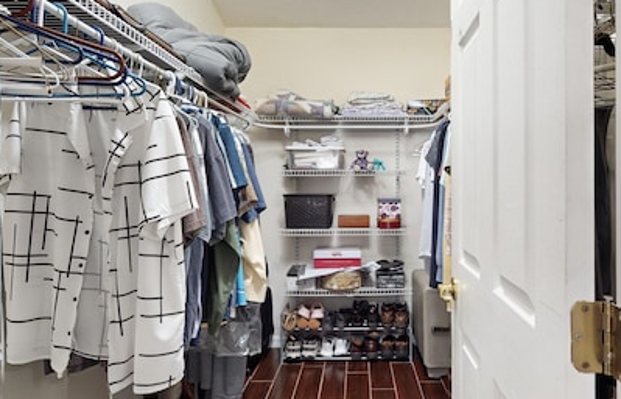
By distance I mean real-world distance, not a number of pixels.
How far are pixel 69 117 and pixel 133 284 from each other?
1.68 ft

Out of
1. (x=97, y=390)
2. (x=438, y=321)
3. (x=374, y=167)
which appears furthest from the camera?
(x=374, y=167)

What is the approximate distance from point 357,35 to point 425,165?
158 centimetres

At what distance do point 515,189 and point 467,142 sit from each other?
38 centimetres

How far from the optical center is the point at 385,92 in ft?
11.2

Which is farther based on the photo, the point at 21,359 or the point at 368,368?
the point at 368,368

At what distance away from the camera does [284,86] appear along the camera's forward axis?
3456 millimetres

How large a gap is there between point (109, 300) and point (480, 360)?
1022 millimetres

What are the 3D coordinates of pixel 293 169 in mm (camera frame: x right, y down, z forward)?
(-119, -233, 3174)

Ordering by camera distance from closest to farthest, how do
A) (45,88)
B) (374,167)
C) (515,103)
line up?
1. (515,103)
2. (45,88)
3. (374,167)

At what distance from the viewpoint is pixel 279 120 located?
331 centimetres

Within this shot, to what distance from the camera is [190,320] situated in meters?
1.43

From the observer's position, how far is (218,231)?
1551mm

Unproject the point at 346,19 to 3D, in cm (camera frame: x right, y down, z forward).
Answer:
(29, -141, 324)

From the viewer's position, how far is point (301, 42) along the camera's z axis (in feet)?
11.2

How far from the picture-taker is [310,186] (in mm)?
3471

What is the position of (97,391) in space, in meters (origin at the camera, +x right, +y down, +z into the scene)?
(-0.83, 0.75, 1.72)

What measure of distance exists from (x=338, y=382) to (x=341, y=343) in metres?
0.43

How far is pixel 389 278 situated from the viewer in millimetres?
3153

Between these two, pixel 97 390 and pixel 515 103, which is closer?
pixel 515 103

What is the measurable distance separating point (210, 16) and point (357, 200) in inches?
68.8

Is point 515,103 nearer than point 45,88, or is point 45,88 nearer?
point 515,103

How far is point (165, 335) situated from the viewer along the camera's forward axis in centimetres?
123
